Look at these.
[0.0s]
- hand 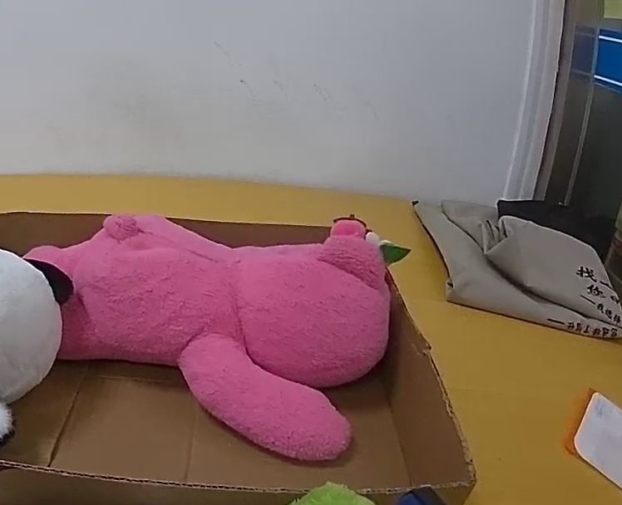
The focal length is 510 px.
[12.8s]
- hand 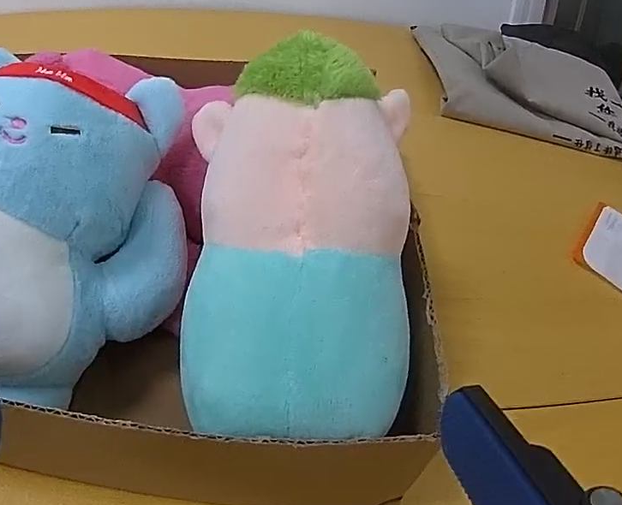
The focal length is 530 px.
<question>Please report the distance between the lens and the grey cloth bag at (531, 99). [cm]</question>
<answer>57.8</answer>
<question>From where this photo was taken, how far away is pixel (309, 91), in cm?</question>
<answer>19.6</answer>
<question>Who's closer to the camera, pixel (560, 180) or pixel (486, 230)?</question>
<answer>pixel (486, 230)</answer>
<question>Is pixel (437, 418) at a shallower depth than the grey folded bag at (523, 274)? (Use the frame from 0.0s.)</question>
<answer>Yes</answer>
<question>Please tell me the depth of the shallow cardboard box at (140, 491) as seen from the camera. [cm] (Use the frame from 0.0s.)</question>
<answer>22.4</answer>
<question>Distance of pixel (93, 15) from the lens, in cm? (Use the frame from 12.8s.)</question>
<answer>73.7</answer>
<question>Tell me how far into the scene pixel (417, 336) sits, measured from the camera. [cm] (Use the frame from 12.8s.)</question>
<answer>23.2</answer>
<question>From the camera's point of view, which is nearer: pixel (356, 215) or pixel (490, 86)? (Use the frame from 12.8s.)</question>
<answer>pixel (356, 215)</answer>
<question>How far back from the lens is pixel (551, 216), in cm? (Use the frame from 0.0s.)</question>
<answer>81.6</answer>
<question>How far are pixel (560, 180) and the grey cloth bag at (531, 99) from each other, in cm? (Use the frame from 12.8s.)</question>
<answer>13.0</answer>
